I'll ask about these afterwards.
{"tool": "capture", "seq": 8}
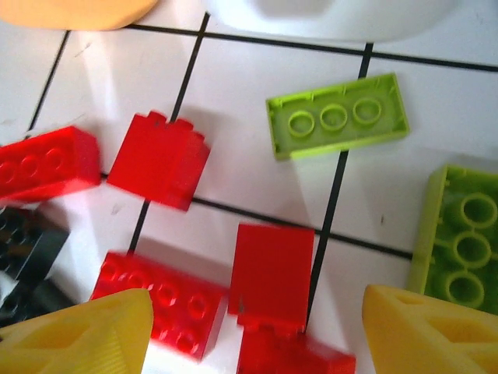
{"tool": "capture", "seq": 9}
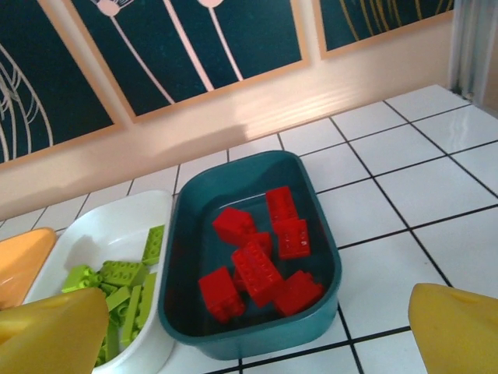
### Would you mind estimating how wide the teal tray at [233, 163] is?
16.3 cm

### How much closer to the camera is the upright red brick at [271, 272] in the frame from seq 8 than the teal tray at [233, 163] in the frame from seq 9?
29.2 cm

